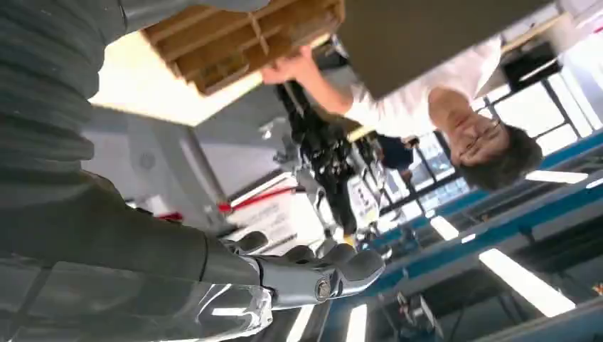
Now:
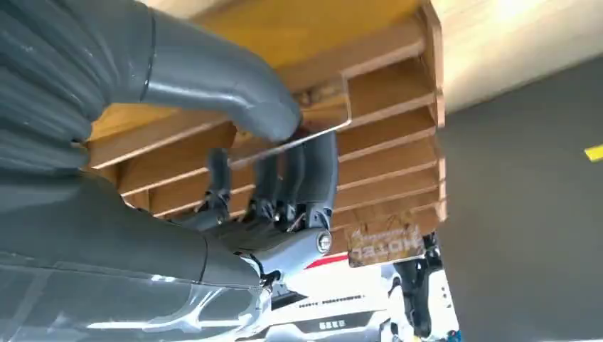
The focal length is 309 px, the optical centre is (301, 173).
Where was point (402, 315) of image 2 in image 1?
[332, 221]
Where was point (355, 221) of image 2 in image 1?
[290, 20]
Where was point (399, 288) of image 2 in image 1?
[325, 199]
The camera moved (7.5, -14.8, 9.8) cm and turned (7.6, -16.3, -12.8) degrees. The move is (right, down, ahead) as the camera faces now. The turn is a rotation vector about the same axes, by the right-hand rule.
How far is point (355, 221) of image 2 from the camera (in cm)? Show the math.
In image 1: (290, 20)
Lens distortion: small
With the camera's turn undone = (290, 20) rotated by (-7.6, 16.3, 12.8) degrees = (407, 74)
Shift in y = 74 - 221 = -147 px
Pixels from centre = 74 - 173 = -99 px
Depth = (focal length * move down - pixels from centre * move ahead) / shift = (309 * (-14.8) - (-99) * 9.8) / (-147) = (-4573.2 - (-970.2)) / (-147) = -3603 / (-147) = 24.5 cm
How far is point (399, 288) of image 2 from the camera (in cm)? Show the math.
In image 1: (325, 199)
Lens distortion: small
With the camera's turn undone = (325, 199) rotated by (-7.6, 16.3, 12.8) degrees = (407, 259)
Shift in y = 259 - 288 = -29 px
Pixels from centre = 259 - 173 = 86 px
Depth = (focal length * move down - pixels from centre * move ahead) / shift = (309 * (-14.8) - 86 * 9.8) / (-29) = (-4573.2 - 842.8) / (-29) = -5416 / (-29) = 186.8 cm
